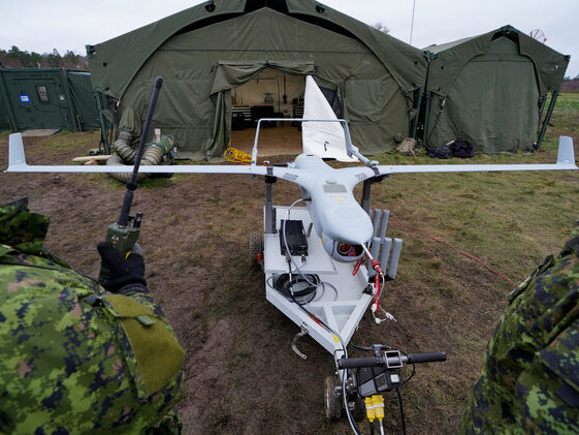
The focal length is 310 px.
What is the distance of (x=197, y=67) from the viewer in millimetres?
11221

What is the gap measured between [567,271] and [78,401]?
6.56 ft

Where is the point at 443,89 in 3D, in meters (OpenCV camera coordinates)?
(6.28, -5.22, 12.34)

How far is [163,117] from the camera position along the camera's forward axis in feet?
38.0

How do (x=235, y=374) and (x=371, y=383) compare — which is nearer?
(x=371, y=383)

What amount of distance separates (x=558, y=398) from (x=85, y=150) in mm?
16818

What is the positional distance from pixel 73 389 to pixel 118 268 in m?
0.99

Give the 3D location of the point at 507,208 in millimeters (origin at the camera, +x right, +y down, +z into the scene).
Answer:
(5731, -243, 7905)

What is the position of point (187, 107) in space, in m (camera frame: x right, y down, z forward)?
(-3.83, -4.11, 11.65)

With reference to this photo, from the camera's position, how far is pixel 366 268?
4360mm

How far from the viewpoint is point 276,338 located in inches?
158

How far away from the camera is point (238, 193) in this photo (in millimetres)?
9055

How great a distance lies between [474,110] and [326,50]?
6.87m

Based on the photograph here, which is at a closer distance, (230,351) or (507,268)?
(230,351)

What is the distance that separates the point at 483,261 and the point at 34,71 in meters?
21.9

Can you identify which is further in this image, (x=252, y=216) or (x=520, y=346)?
(x=252, y=216)

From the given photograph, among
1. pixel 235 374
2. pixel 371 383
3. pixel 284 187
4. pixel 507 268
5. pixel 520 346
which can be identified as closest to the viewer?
pixel 520 346

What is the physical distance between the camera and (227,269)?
5492 millimetres

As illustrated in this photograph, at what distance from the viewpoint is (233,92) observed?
62.3 ft

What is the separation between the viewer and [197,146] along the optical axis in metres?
12.1

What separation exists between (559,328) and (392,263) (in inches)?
107

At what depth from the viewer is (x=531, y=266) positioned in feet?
17.7

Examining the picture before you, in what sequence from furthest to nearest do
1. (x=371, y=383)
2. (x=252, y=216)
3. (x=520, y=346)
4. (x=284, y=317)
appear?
(x=252, y=216) → (x=284, y=317) → (x=371, y=383) → (x=520, y=346)
